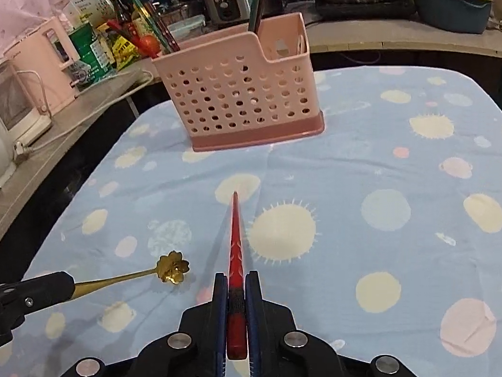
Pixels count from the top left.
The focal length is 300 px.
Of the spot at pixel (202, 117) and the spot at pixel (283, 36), the spot at pixel (202, 117) is lower.
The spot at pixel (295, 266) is 0.0 cm above the work surface.
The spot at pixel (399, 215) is 0.0 cm above the work surface.
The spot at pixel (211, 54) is 12.9 cm above the work surface.
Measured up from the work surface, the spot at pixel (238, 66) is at 10.7 cm.
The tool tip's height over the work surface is 9.4 cm.
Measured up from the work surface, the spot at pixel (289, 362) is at 12.6 cm.
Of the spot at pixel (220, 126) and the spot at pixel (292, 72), the spot at pixel (292, 72) is higher.
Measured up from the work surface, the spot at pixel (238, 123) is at 3.2 cm.
